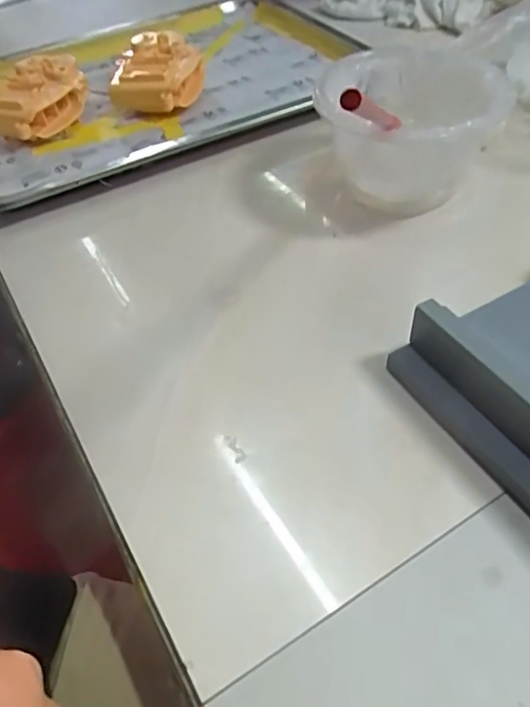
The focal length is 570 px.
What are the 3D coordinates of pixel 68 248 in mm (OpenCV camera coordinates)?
(-129, -69, 371)

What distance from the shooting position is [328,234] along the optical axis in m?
0.351

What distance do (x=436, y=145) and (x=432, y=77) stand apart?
93 millimetres

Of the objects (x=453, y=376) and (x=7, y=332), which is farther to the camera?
(x=7, y=332)

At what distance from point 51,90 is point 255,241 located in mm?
244

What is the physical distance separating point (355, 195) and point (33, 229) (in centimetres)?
21.6

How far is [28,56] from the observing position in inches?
18.56

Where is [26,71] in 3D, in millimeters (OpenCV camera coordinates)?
(-195, -231, 464)

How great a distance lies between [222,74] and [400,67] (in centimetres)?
21.1

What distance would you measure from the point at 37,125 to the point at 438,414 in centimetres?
38.5

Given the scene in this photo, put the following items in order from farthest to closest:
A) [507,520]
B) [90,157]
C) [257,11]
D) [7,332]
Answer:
[7,332], [257,11], [90,157], [507,520]

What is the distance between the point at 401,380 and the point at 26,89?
0.380 meters

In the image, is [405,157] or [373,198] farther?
[373,198]

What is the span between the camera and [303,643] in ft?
0.665

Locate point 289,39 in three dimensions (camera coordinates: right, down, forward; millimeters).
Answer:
(24, -307, 555)

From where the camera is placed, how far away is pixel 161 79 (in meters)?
0.450

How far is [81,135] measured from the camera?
459 millimetres

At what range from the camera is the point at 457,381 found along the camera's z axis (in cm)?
25.3

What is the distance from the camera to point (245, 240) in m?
0.361

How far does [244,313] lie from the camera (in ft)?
1.063

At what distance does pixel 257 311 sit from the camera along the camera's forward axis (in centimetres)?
32.4

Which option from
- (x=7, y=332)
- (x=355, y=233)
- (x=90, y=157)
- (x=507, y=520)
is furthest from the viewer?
(x=7, y=332)

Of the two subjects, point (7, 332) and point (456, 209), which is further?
point (7, 332)
